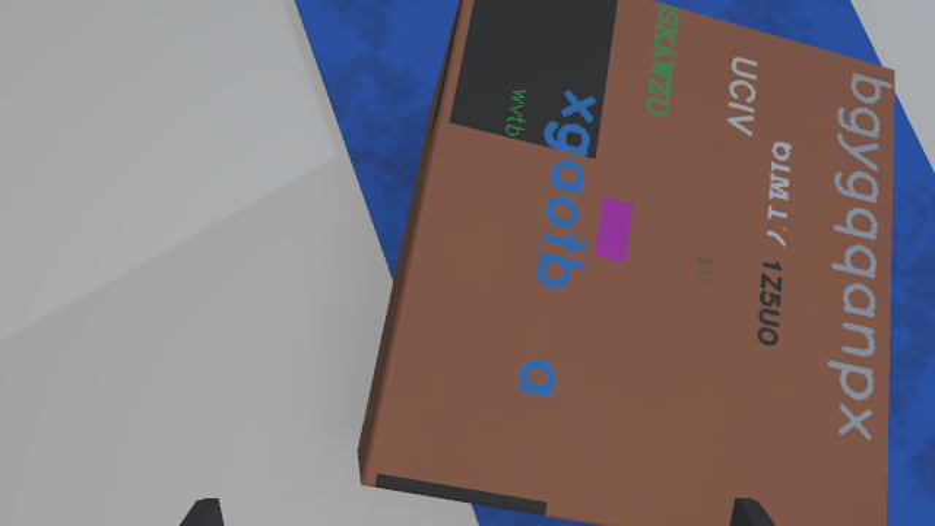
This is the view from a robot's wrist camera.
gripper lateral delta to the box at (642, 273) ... 0.044 m right.
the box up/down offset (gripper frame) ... 0.005 m up.
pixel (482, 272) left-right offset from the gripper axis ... 0.002 m right.
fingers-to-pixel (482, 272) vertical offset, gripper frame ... 0.008 m up.
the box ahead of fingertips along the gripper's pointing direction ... 0.079 m.
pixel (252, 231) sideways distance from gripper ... 0.087 m left.
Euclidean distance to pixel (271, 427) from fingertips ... 0.159 m.
